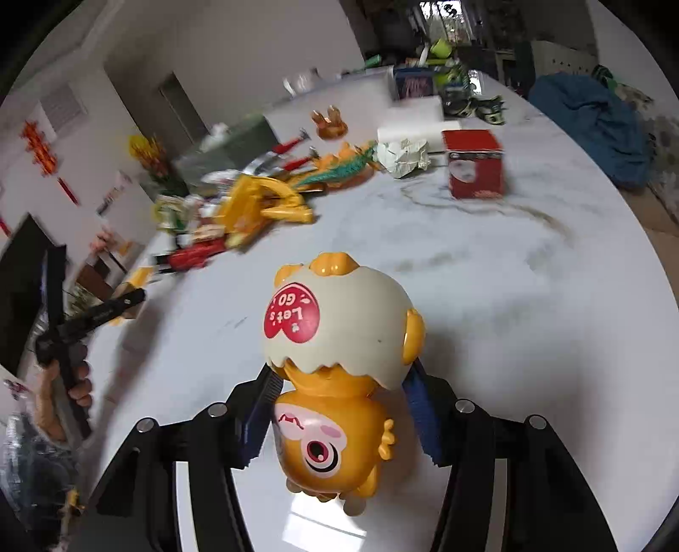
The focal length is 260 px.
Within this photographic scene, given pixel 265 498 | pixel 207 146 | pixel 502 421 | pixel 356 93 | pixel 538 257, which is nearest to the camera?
pixel 502 421

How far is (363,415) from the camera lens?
8.1 cm

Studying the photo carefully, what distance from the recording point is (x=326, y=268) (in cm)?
9.2

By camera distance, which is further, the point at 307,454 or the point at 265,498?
the point at 265,498

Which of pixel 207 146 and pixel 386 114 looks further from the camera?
pixel 207 146

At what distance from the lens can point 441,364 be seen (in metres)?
0.14

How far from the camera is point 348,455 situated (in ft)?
0.24

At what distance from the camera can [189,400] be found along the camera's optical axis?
0.19 m

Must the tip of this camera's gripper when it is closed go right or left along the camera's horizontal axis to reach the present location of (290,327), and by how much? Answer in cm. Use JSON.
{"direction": "left", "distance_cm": 1.8}

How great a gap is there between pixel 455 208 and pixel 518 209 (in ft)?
0.21

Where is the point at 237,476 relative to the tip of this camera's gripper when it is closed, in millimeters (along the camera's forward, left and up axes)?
(6, 72, -87)

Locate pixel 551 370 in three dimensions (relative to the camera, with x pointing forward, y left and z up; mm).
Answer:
(112, -123, -45)

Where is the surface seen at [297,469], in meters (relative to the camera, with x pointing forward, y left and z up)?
(0.075, 0.015, -0.061)

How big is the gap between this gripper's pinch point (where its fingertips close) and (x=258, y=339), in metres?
0.10

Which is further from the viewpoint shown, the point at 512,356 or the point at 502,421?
the point at 512,356

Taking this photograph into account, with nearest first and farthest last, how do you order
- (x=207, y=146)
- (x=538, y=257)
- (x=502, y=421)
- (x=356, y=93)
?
(x=502, y=421)
(x=538, y=257)
(x=356, y=93)
(x=207, y=146)

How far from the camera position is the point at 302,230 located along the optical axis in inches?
10.67

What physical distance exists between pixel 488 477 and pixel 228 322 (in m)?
0.23

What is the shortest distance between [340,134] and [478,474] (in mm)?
366

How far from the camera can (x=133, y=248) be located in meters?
1.88

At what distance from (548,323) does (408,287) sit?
0.10 metres

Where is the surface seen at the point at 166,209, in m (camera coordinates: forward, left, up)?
(0.392, 0.333, 0.162)

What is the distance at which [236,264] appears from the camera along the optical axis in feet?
0.92

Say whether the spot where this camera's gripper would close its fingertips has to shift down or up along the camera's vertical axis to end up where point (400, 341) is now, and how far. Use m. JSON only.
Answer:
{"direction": "up", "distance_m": 0.021}

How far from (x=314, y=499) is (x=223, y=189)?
1.183 ft

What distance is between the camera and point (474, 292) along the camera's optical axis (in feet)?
0.53

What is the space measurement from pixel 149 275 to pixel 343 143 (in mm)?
380
